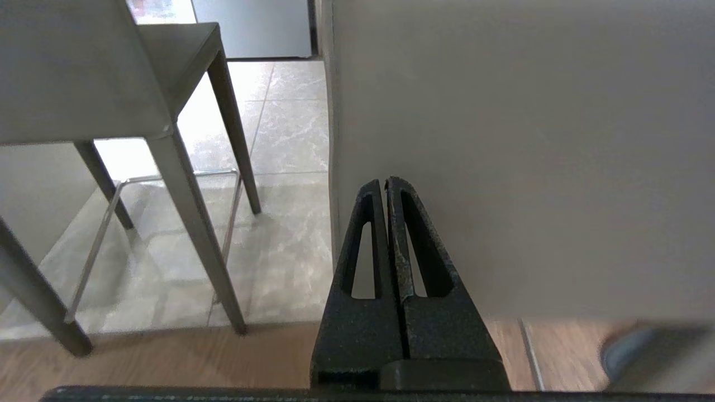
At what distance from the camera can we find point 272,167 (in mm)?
1285

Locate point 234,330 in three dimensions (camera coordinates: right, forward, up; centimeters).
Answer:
(-28.9, 81.7, -29.2)

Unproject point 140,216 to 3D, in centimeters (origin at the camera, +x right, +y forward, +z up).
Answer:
(-67.0, 108.3, -4.0)

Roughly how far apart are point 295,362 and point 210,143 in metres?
0.975

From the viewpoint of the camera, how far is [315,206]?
1.131 metres

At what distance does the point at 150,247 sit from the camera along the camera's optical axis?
39.15 inches

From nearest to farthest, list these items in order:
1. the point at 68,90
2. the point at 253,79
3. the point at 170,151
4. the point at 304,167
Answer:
the point at 68,90, the point at 170,151, the point at 304,167, the point at 253,79

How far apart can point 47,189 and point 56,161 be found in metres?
0.090

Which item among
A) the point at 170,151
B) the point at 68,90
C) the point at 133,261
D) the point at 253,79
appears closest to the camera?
the point at 68,90

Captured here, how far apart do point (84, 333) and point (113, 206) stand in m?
0.313

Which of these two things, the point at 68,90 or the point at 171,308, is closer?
the point at 68,90

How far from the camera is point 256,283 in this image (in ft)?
2.997

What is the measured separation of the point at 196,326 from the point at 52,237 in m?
0.548

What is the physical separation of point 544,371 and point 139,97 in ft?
2.911

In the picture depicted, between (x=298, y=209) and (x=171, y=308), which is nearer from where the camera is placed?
(x=171, y=308)

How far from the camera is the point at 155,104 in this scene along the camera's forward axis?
0.460m

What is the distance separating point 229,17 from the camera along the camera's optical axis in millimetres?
1855

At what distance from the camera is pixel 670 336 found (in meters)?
0.338

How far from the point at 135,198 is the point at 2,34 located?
85.3cm

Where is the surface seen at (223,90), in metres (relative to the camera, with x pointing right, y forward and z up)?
(-0.316, 0.819, 0.257)

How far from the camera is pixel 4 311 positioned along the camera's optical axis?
0.839 metres

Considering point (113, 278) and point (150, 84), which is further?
point (113, 278)

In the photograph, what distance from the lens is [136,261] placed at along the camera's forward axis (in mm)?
957
